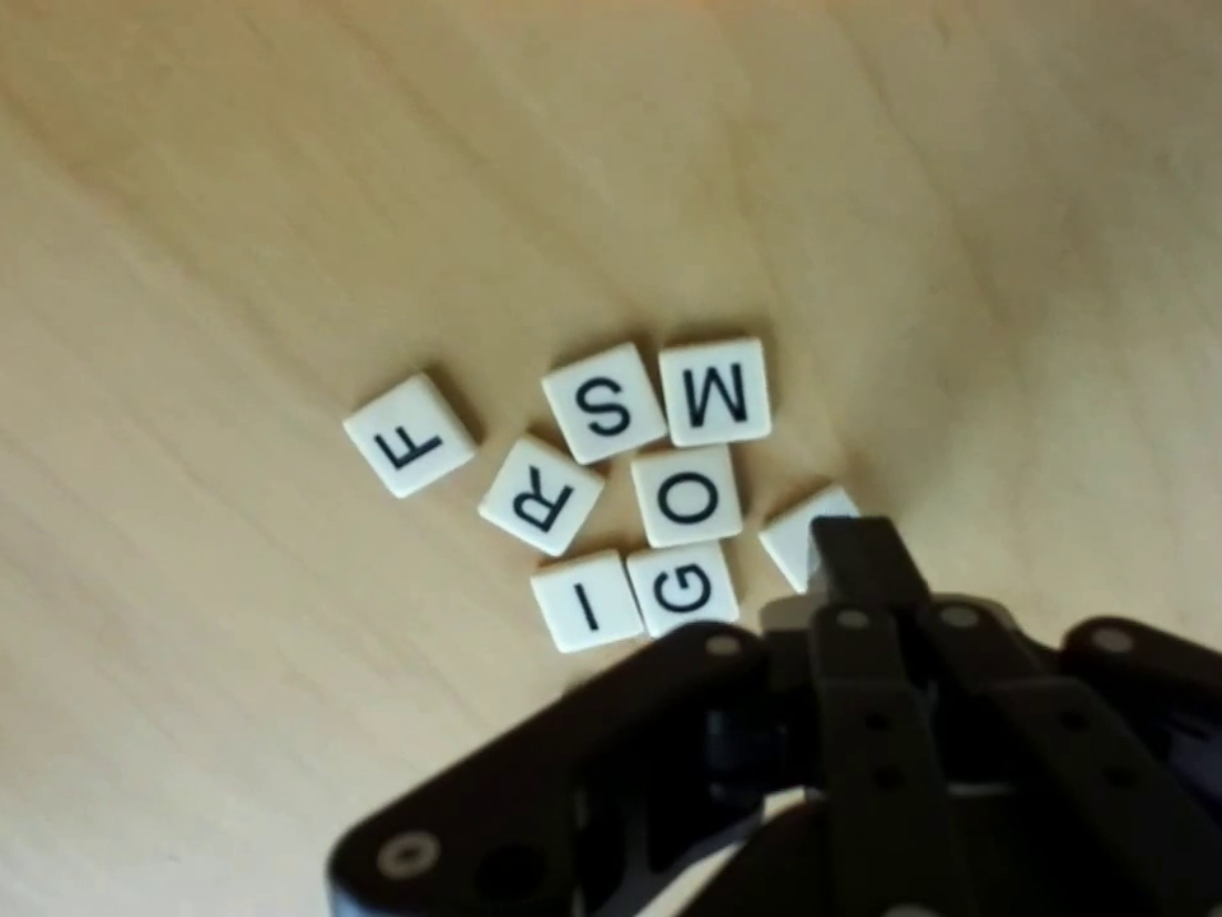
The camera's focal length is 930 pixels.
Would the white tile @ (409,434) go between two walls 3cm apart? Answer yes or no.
yes
